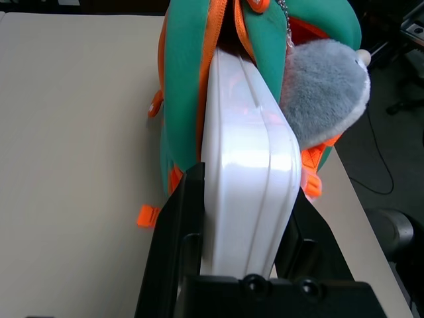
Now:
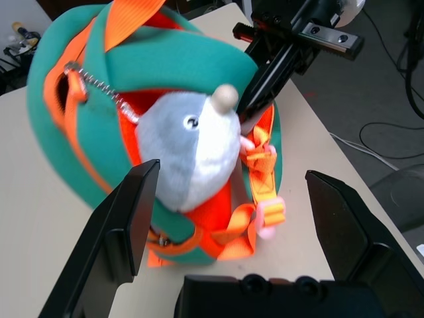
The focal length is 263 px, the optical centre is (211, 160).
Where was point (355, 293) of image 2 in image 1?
on the gripper
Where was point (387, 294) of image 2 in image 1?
on the gripper
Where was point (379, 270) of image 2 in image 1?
on the gripper
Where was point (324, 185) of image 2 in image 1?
on the gripper
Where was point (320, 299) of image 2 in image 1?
on the gripper
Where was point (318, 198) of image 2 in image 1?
on the gripper
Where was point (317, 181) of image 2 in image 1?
on the gripper
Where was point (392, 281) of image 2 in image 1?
on the gripper
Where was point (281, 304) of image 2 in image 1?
on the gripper
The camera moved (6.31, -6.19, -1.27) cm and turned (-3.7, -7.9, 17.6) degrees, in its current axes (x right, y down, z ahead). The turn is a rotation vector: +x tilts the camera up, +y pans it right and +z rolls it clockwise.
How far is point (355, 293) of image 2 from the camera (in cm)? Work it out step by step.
In image 1: it moves with the camera, so can't triangulate
Depth ≈ 6.1 cm
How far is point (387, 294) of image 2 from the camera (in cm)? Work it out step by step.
In image 1: it moves with the camera, so can't triangulate
Depth ≈ 7.6 cm
